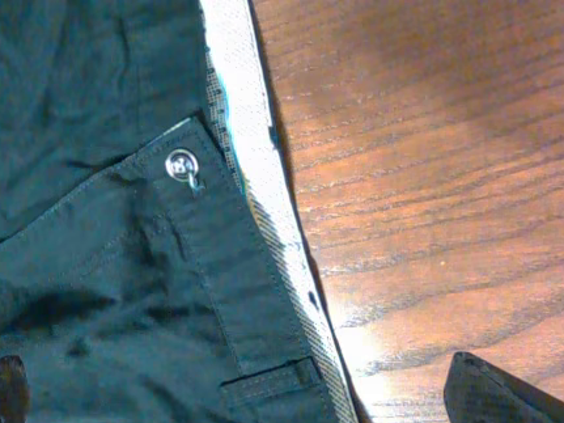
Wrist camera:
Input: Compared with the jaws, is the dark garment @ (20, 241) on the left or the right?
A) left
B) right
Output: A)
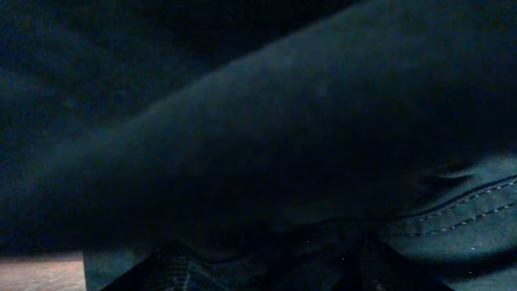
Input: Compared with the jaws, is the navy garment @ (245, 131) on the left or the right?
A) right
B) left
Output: B)
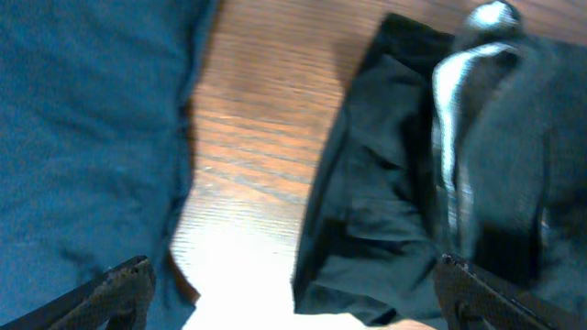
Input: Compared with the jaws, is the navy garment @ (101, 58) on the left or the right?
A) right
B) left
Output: B)
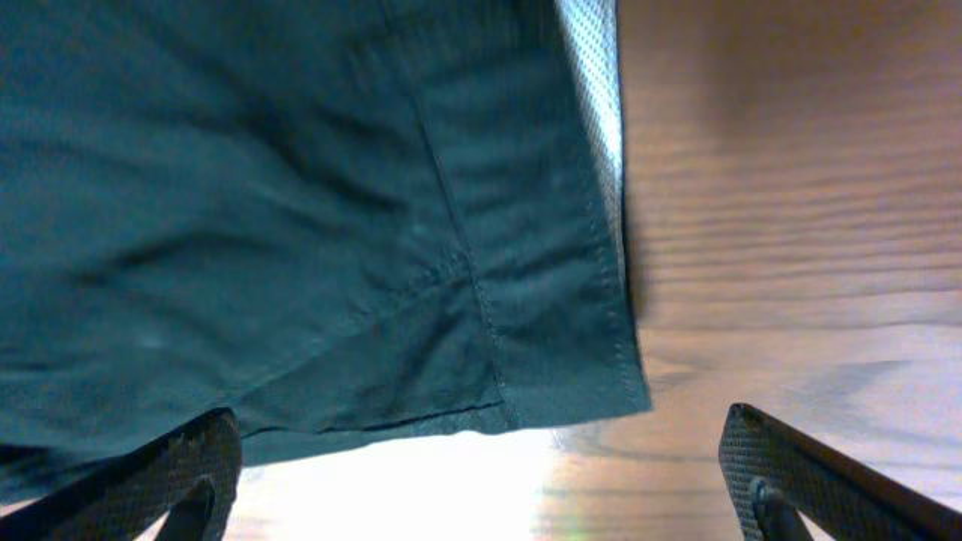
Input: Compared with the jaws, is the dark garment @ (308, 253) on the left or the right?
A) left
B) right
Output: A)
